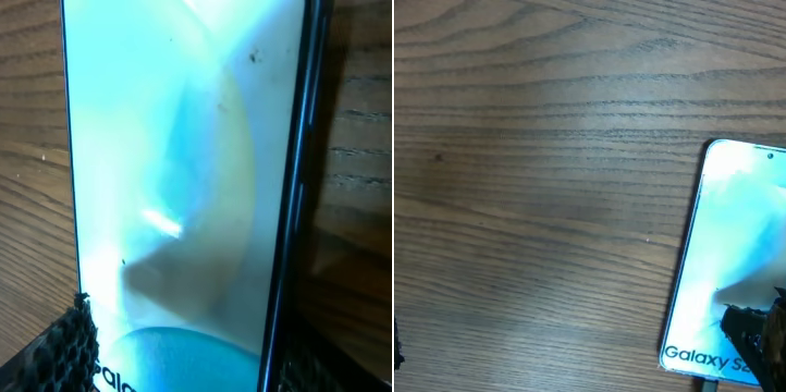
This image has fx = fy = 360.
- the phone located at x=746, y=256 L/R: Right.
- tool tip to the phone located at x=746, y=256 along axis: 118 millimeters.
